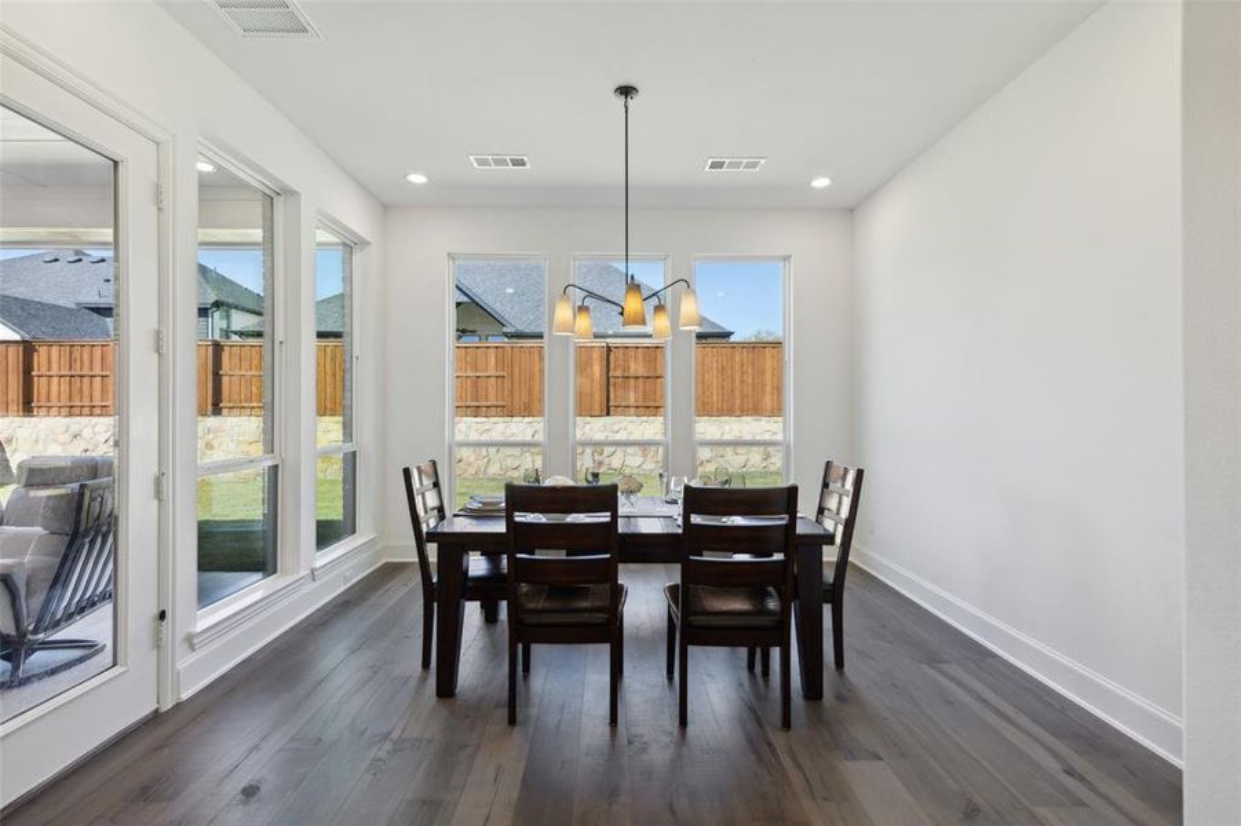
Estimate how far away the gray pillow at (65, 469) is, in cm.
225.2
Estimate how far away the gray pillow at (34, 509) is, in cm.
220.1
